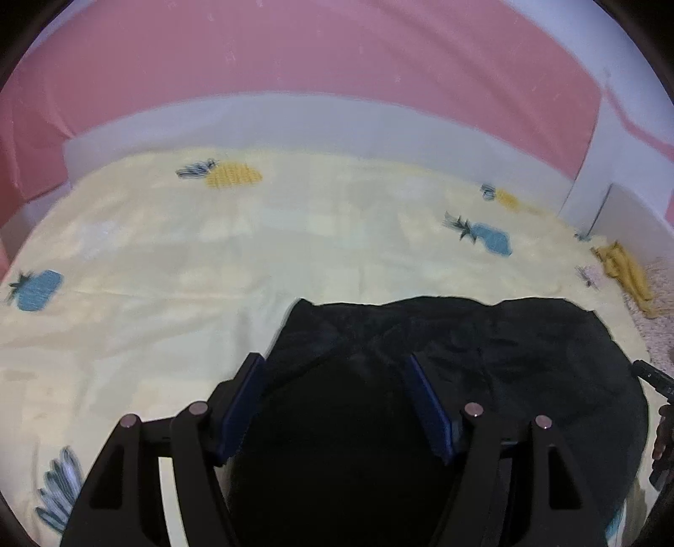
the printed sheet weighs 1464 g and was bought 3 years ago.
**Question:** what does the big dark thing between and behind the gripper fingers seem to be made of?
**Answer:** it seems to be made of soft fabric.

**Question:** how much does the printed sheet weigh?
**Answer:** 1464 g

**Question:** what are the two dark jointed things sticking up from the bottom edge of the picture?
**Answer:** they're the fingers of the gripper.

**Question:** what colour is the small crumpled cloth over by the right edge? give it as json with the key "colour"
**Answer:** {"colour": "mustard yellow"}

**Question:** From the camera, how far is the yellow pineapple-print bedsheet at [252, 251]? (Unit: centimetres) A rough figure will do. Just the number.
**Answer:** 31

